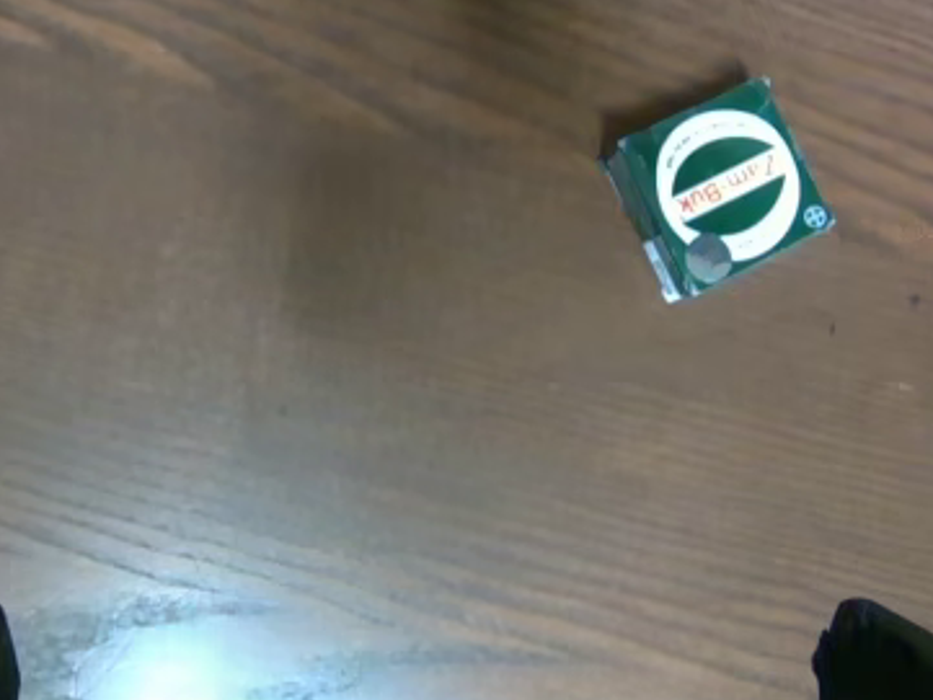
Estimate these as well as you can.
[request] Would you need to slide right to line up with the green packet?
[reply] yep
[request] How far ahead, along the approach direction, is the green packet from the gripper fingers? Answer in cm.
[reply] 23.1cm
